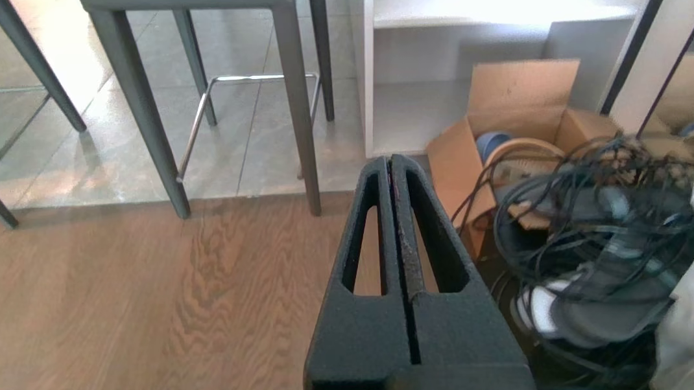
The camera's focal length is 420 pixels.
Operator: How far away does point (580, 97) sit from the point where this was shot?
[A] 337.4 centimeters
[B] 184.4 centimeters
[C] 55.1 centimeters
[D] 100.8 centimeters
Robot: [D] 100.8 centimeters
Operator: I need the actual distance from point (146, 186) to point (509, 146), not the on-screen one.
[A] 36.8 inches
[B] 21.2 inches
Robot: [A] 36.8 inches
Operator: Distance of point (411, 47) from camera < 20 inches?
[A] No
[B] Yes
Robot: [A] No
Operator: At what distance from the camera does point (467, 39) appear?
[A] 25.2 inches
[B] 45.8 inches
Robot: [B] 45.8 inches
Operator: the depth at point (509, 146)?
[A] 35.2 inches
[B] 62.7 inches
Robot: [A] 35.2 inches
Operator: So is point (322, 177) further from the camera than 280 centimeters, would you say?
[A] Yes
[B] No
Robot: [B] No
